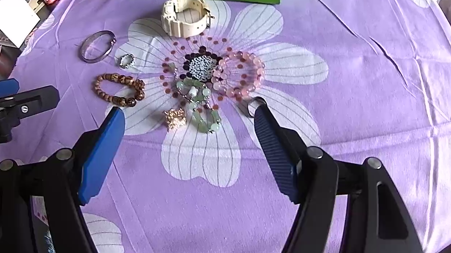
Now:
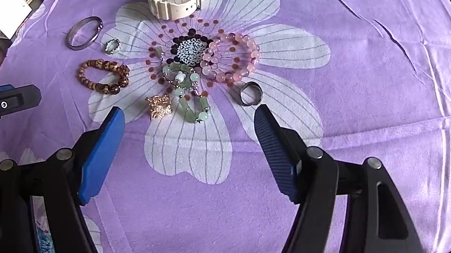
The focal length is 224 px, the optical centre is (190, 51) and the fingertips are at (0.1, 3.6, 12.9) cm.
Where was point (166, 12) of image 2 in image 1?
[178, 30]
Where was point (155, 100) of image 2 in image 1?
[172, 113]
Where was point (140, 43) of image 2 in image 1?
[153, 59]
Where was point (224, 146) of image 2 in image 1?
[234, 154]
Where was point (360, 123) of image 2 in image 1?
[354, 133]
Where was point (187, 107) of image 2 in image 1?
[200, 119]
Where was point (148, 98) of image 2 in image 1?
[165, 111]
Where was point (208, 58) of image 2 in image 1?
[218, 74]
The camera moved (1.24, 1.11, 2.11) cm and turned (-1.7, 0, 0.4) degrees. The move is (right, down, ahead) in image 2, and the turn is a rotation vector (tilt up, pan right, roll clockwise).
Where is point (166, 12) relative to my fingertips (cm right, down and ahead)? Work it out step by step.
Match in image 1: (178, 30)
Lens distortion: small
Without the rotation = (178, 30) rotated by (1.7, 0, -0.4) degrees = (178, 23)
Disparity in x = 178 − 166 = 12 px
Pixels from centre = 178 − 190 = -12 px
Depth = (focal length × move right − pixels from centre × move ahead) / disparity = (224 × 1.24 − (-12) × 2.11) / 12 = (277.76 − (-25.32)) / 12 = 303.08 / 12 = 25.3 cm
Right of the camera ≈ -2.8 cm
Down from the camera ≈ -4.5 cm
Offset = (right, down, depth) − fingertips = (-2.8, -4.5, 25.3) − (0.1, 3.6, 12.9) = (-2.9, -8.1, 12.4) cm
Would the fingertips close on that exact spot? no
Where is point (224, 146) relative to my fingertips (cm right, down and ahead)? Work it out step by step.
Match in image 1: (234, 154)
Lens distortion: too large to triangulate
Depth ≈ 16.3 cm
Right of the camera ≈ 2.7 cm
Down from the camera ≈ 7.5 cm
Offset = (right, down, depth) − fingertips = (2.7, 7.5, 16.3) − (0.1, 3.6, 12.9) = (2.6, 3.9, 3.4) cm
Would the fingertips close on that exact spot? no
